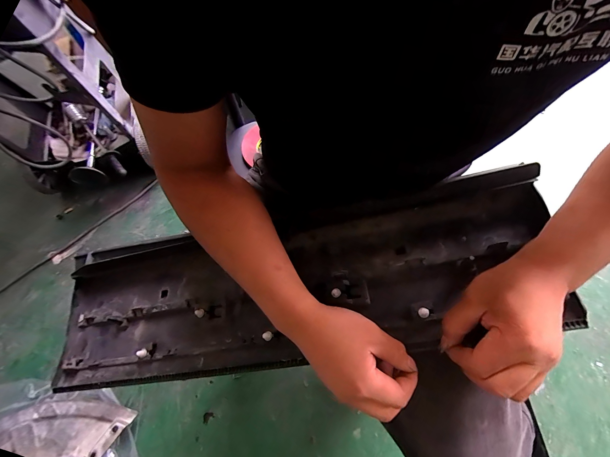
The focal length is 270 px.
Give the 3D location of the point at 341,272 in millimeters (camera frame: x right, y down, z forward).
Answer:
(50, 61, 369)

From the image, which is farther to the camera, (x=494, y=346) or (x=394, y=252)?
(x=394, y=252)

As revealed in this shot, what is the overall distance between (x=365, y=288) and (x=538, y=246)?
0.190 m

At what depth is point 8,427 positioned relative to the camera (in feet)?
2.619

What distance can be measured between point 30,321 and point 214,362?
1.018m

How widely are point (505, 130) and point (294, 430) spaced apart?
914 mm

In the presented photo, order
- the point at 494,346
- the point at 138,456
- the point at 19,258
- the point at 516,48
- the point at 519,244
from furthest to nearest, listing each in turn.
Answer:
1. the point at 19,258
2. the point at 138,456
3. the point at 519,244
4. the point at 494,346
5. the point at 516,48

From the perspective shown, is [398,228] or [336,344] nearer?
[336,344]

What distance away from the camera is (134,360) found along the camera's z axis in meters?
0.405

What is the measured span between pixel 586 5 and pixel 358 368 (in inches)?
12.35

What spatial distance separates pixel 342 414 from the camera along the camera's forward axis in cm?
82.1

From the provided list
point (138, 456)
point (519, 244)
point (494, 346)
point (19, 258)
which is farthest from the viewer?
point (19, 258)

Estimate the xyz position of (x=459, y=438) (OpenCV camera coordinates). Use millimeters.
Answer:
(167, 228, 290)

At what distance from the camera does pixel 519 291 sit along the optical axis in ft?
0.827

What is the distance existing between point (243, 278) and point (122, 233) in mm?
1019

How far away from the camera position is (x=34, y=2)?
0.709 m

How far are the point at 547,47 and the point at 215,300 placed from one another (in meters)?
0.438

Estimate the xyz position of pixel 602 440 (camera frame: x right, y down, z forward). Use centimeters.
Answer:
(88.0, 62.9, 79.0)

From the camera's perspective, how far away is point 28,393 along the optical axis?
84.8cm

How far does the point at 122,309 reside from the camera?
436 millimetres

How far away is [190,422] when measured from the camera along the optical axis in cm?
82.1

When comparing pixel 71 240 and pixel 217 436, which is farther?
pixel 71 240

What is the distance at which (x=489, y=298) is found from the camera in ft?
0.881
